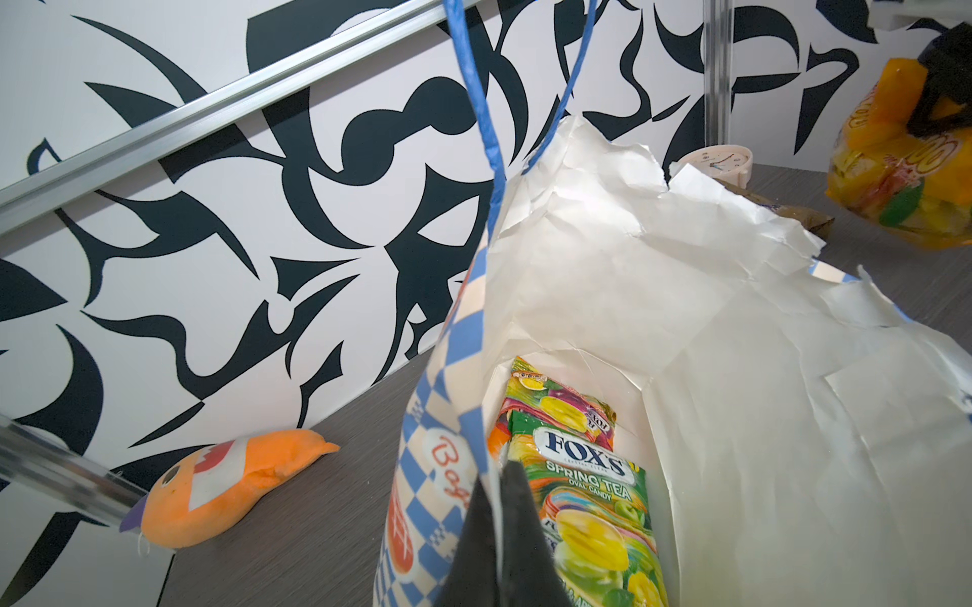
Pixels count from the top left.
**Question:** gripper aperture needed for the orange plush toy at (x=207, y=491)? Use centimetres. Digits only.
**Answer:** 9.6

